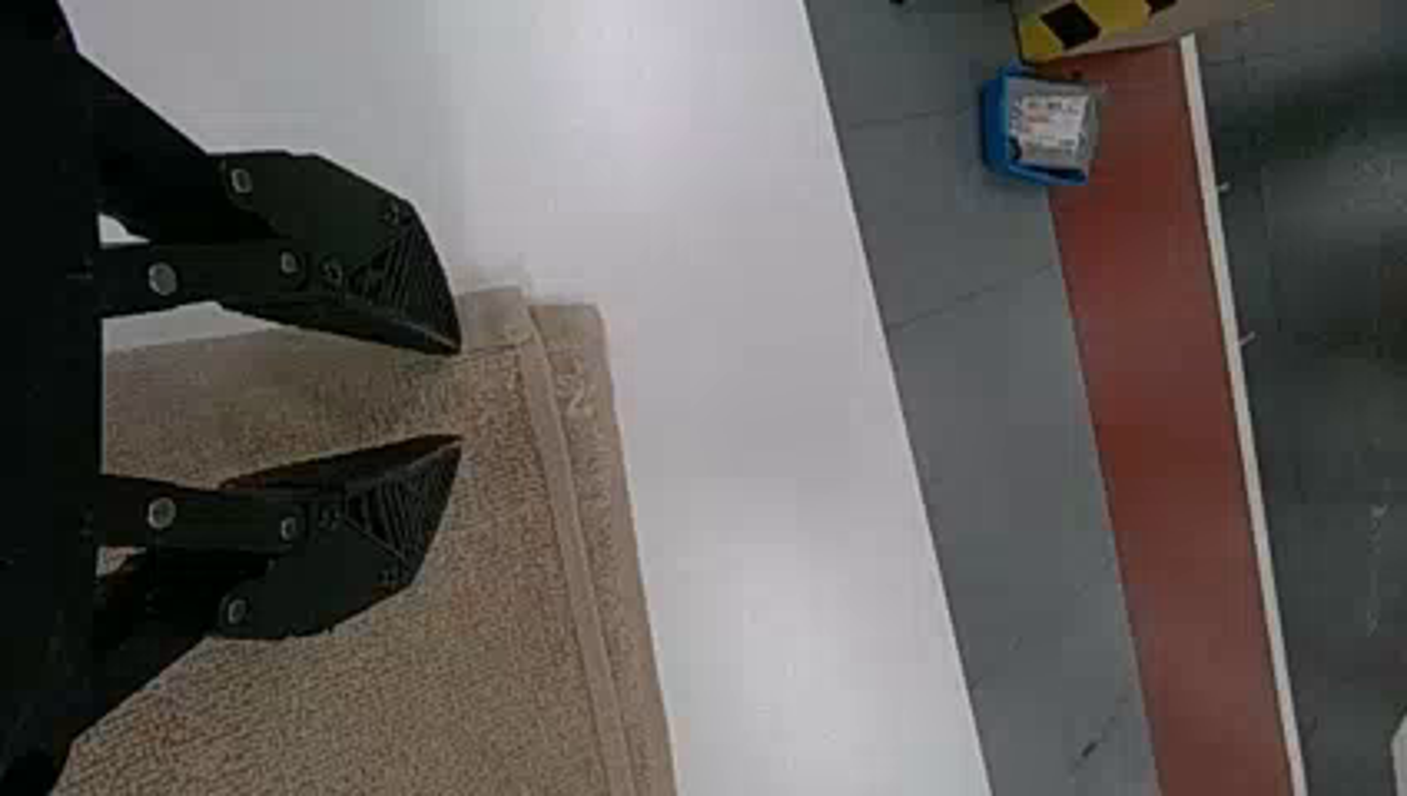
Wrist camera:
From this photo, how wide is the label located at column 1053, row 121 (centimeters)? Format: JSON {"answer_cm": 15.8}
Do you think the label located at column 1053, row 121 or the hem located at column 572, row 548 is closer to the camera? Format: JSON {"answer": "hem"}
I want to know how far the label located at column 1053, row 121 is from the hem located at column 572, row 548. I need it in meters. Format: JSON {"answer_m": 1.718}
